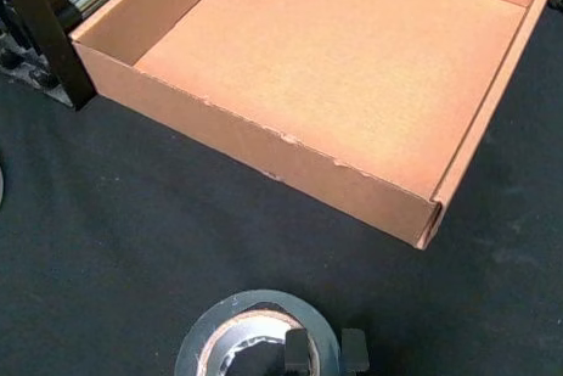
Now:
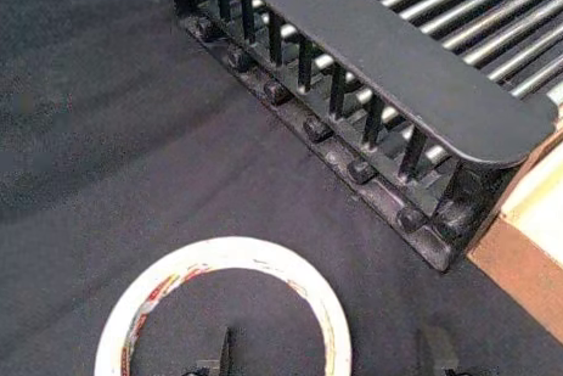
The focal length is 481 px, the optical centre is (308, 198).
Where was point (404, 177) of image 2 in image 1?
[22, 46]
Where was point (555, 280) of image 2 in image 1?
[123, 75]
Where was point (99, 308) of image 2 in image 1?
out of view
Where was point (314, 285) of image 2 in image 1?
out of view
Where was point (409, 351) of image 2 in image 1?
[50, 162]
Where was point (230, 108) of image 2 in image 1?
out of view
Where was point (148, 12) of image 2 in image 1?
out of view
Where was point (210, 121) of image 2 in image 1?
out of view
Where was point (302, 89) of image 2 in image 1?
out of view
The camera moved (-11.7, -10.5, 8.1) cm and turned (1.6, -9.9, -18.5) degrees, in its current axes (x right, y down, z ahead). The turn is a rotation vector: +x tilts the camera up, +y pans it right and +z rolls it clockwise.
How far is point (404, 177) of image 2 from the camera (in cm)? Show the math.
In image 1: (22, 46)
Lens distortion: small
With the camera's turn undone = (22, 46) rotated by (-1.6, 9.9, 18.5) degrees = (180, 7)
Disparity in x = 180 - 404 = -224 px
Pixels from centre = 180 - 308 = -128 px
Depth = (focal length * move right - pixels from centre * move ahead) / disparity = (481 * (-11.7) - (-128) * 8.1) / (-224) = (-5627.7 - (-1036.8)) / (-224) = -4590.9 / (-224) = 20.5 cm
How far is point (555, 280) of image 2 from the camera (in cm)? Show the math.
In image 1: (123, 75)
Lens distortion: small
With the camera's turn undone = (123, 75) rotated by (-1.6, 9.9, 18.5) degrees = (256, 57)
Disparity in x = 256 - 555 = -299 px
Pixels from centre = 256 - 308 = -52 px
Depth = (focal length * move right - pixels from centre * move ahead) / disparity = (481 * (-11.7) - (-52) * 8.1) / (-299) = (-5627.7 - (-421.2)) / (-299) = -5206.5 / (-299) = 17.4 cm
